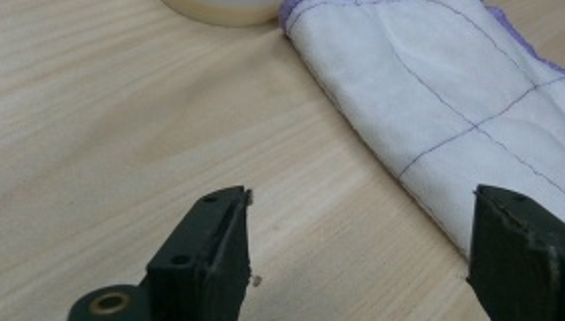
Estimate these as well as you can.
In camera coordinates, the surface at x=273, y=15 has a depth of eight inches.
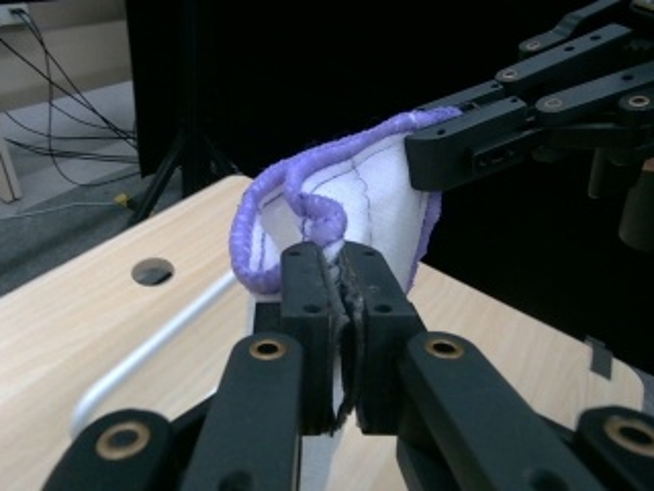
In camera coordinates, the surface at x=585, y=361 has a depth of twenty inches.
